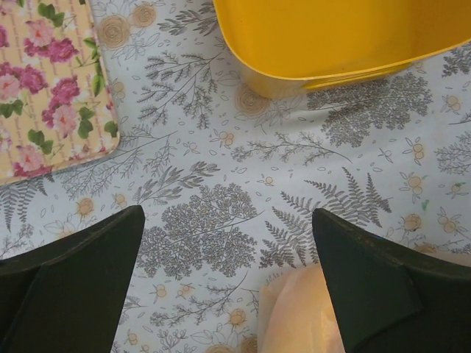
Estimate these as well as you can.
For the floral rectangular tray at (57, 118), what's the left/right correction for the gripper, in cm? 20.4 cm left
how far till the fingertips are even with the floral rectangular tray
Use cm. approx. 19.0 cm
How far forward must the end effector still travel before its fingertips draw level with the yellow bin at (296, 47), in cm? approx. 22.9 cm
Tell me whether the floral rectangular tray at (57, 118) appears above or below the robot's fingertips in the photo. above
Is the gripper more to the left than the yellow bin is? yes
